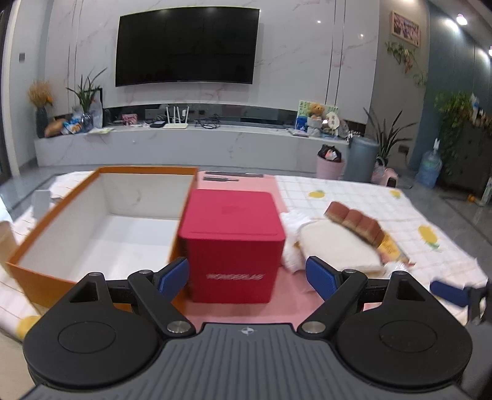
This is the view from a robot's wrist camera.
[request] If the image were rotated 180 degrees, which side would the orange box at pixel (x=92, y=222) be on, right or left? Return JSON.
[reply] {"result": "right"}
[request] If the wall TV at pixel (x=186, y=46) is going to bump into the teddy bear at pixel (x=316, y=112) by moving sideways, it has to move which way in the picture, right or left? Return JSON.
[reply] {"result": "right"}
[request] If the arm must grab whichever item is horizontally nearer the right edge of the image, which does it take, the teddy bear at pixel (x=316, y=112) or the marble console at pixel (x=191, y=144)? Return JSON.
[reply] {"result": "the teddy bear"}
